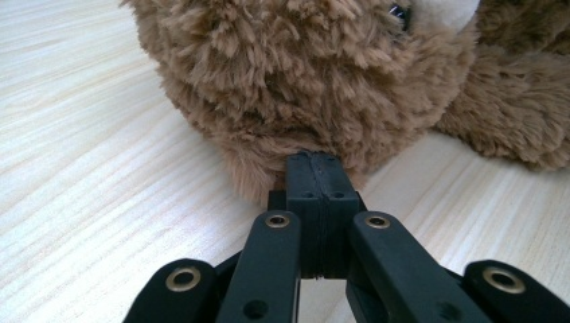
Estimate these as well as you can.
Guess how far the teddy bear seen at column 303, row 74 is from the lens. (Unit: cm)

About 9.0 centimeters

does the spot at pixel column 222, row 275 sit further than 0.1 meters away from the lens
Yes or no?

No

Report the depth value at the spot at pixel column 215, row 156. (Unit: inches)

About 6.0 inches

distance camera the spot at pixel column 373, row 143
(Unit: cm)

About 10.5 centimeters

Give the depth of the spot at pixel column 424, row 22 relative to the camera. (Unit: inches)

About 3.5 inches

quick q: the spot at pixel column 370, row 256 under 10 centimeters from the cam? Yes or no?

Yes

